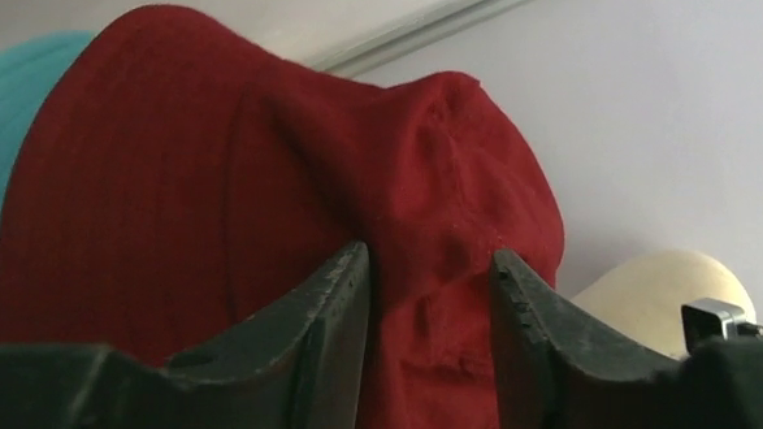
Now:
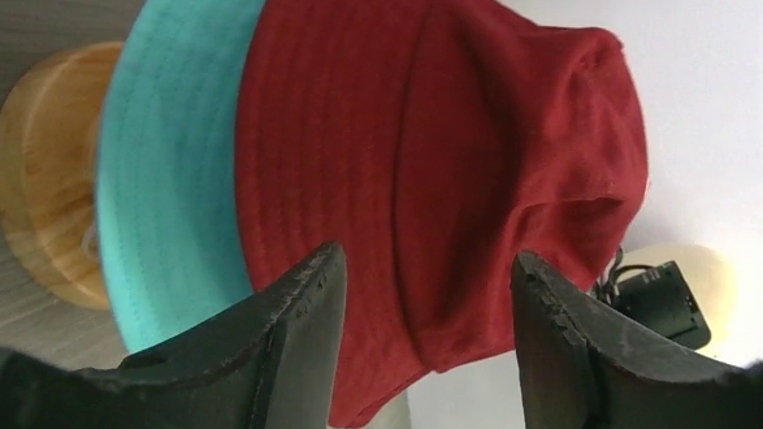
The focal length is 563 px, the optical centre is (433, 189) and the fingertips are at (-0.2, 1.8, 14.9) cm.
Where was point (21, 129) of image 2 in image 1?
out of view
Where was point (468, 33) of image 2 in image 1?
[286, 121]
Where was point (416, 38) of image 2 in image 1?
[227, 144]
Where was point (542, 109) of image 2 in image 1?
[386, 185]
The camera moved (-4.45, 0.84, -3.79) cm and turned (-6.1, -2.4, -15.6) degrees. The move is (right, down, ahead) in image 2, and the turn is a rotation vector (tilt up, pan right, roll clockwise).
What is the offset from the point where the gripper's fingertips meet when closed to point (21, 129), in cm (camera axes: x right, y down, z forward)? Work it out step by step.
Match in image 1: out of view, so can't triangulate
Estimated depth ≈ 26.0 cm
Right of the camera ≈ -19.3 cm
Down from the camera ≈ -2.8 cm
Offset = (right, down, depth) - fingertips = (-19.3, -2.8, 26.0) - (-0.2, 1.8, 14.9) = (-19.1, -4.6, 11.1) cm
Between the fingers? no
